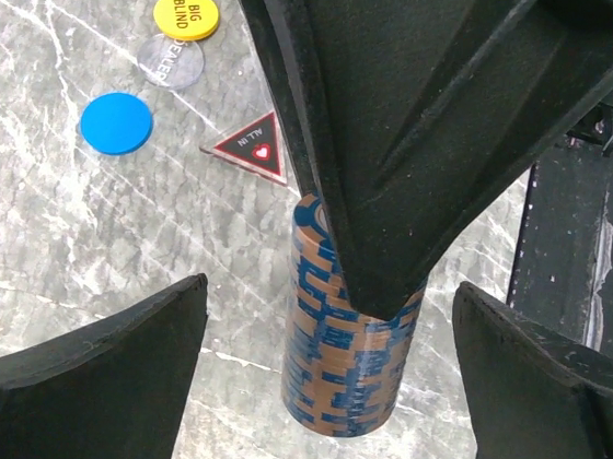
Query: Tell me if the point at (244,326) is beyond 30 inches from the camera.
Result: no
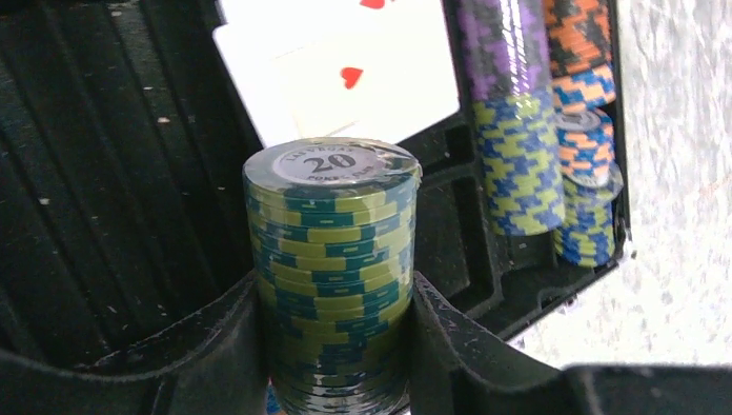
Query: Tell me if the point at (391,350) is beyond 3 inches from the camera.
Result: yes
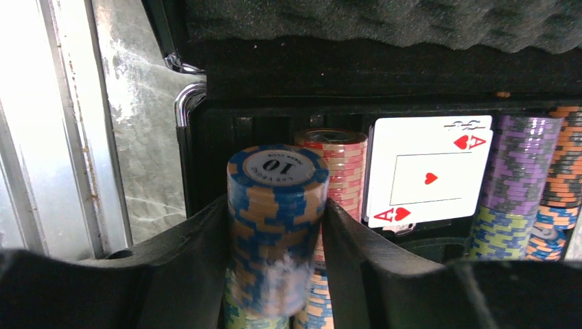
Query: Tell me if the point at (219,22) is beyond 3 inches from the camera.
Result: yes
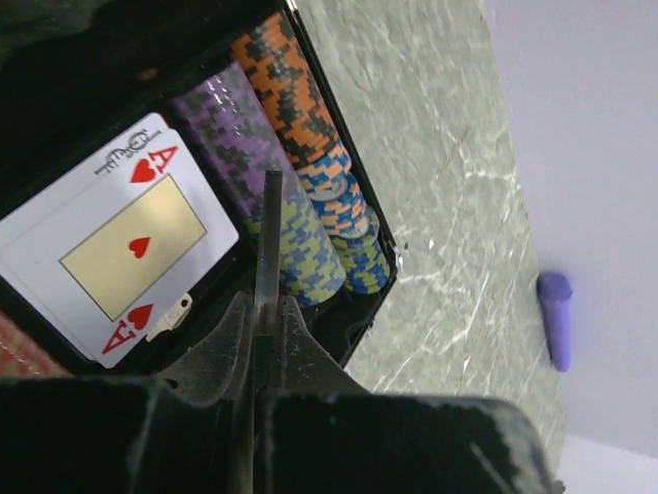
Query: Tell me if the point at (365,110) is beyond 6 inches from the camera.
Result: yes
